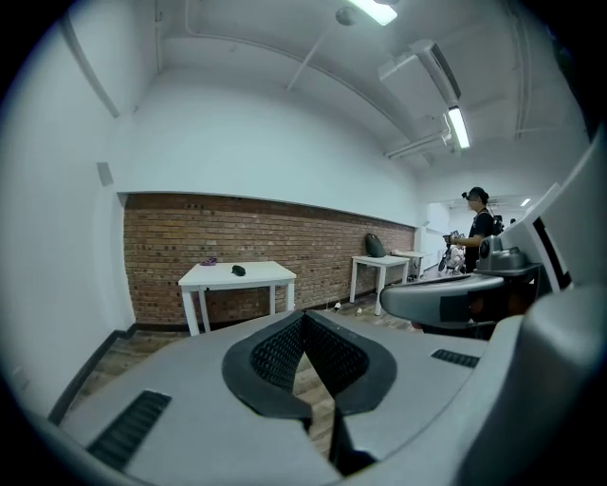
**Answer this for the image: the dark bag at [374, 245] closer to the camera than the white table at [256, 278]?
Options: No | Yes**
No

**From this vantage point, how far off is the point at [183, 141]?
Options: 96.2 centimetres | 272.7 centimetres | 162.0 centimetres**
96.2 centimetres

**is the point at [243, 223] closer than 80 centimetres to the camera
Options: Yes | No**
No

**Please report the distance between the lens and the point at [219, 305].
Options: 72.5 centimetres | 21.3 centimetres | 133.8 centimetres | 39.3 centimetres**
133.8 centimetres

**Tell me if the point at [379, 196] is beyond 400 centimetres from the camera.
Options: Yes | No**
No

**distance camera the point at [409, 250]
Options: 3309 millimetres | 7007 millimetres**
3309 millimetres

